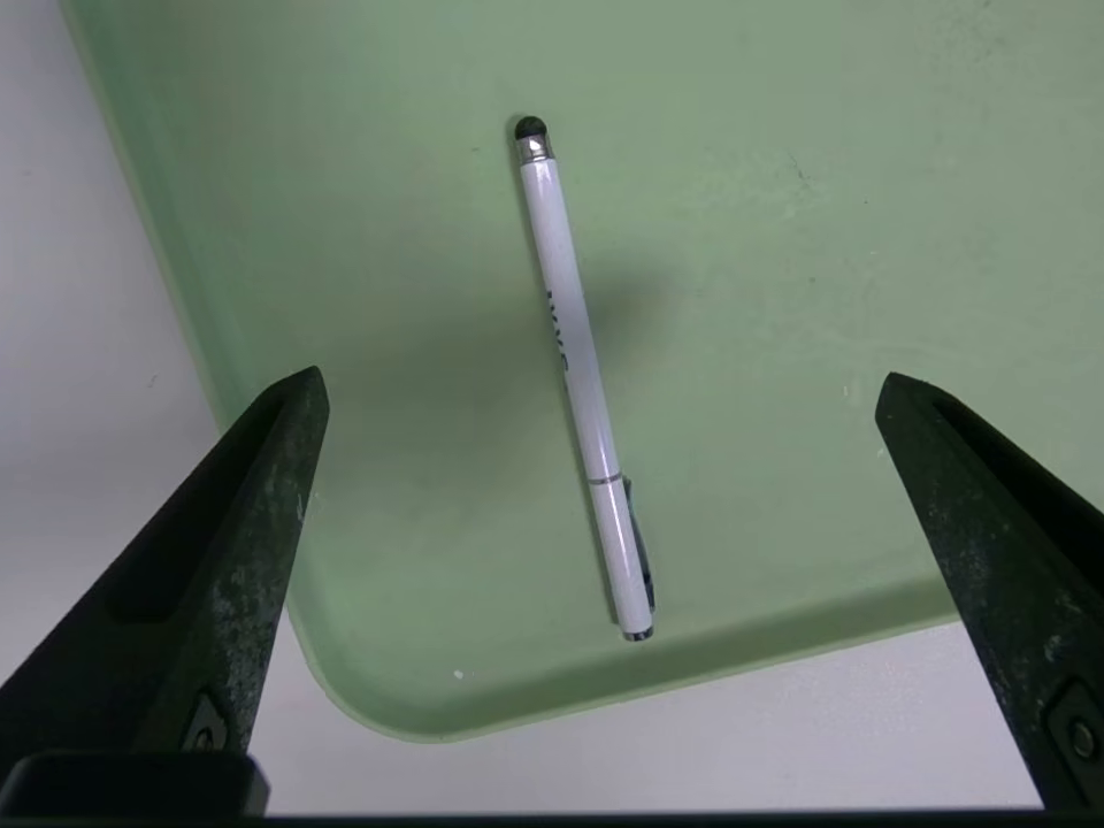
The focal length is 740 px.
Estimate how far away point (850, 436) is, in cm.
19.9
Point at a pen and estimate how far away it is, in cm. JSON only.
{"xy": [580, 335], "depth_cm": 19.2}
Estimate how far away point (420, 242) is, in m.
0.191
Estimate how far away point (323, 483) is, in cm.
20.4
